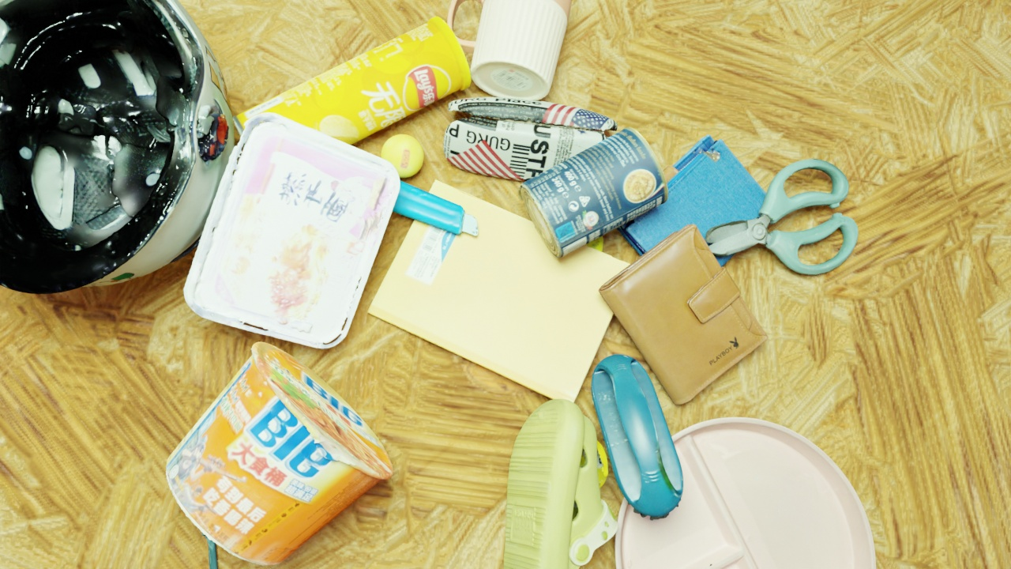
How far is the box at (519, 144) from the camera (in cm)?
69.2
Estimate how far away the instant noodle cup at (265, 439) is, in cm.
56.9
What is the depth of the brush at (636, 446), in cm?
60.9
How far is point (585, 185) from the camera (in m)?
0.60
